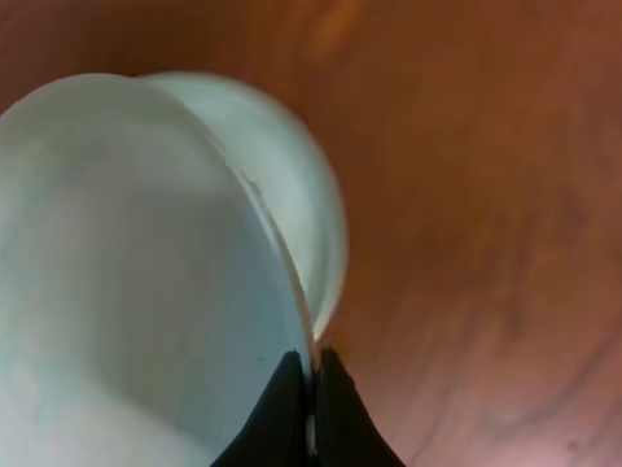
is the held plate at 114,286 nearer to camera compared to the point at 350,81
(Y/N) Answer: Y
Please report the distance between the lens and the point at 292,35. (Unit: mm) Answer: 266 millimetres
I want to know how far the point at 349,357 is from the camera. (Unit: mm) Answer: 233 millimetres
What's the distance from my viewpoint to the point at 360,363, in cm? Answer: 23.2 centimetres
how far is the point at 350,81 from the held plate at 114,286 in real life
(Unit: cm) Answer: 19.4 centimetres
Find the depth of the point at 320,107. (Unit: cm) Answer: 25.6 centimetres
